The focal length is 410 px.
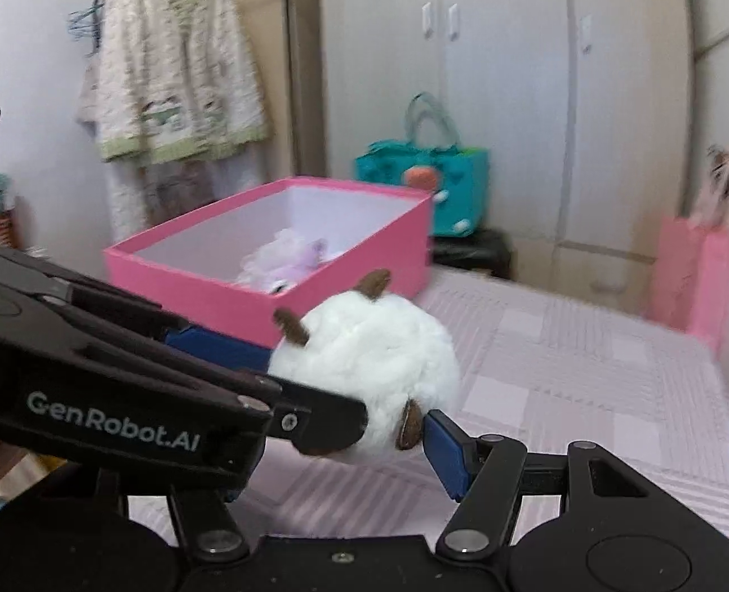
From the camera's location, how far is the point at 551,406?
12.61 inches

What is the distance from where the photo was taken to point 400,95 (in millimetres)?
1086

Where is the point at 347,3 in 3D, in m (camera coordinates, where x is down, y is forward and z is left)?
(-0.853, 1.006, 0.037)

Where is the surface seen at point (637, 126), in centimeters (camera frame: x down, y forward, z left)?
(-46.2, 87.9, -72.6)

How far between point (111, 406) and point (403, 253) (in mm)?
371

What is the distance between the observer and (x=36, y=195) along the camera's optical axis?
1214 mm

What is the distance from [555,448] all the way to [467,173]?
77.6 cm

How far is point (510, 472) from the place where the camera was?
0.265 feet

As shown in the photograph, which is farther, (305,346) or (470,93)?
(470,93)

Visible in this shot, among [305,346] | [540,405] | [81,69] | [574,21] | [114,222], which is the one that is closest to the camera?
[305,346]

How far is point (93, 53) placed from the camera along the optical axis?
3.846 ft

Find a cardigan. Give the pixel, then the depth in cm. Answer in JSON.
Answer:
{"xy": [177, 65], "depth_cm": 100.7}

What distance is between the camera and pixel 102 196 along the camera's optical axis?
58.60 inches

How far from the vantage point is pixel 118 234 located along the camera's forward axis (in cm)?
111.0

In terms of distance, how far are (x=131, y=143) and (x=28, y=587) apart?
1.19 meters

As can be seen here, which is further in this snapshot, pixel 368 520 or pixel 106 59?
pixel 106 59

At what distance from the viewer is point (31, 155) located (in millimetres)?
1150

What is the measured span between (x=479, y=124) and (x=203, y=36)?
87.4cm
